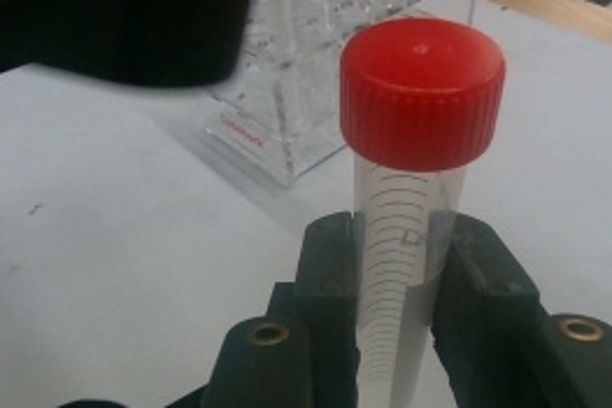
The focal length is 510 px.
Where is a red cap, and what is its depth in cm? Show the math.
Pixel: (422, 64)
Edge pixels: (340, 95), (499, 95)
Apparent span = 499 - 340 = 159 px
Actual span ≈ 2.0 cm
Distance from the camera = focal length * actual span / apparent span = 510 * 2.0 / 159 = 6.4 cm
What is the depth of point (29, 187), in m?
0.27
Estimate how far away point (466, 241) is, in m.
0.09
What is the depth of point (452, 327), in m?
0.09
